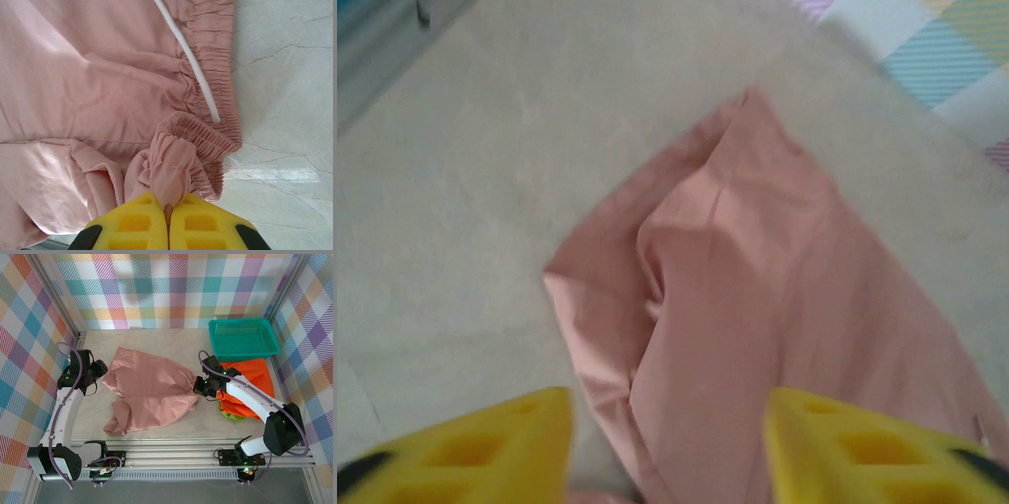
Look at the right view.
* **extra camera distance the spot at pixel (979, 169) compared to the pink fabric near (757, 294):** 14.5 centimetres
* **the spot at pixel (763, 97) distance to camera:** 39.9 centimetres
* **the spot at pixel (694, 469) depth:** 29.9 centimetres
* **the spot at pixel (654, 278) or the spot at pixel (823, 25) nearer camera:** the spot at pixel (654, 278)
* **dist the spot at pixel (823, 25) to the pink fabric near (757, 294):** 32.6 centimetres
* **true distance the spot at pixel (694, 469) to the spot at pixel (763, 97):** 33.3 centimetres
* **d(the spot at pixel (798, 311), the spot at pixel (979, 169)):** 33.4 centimetres
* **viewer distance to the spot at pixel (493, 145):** 30.3 centimetres
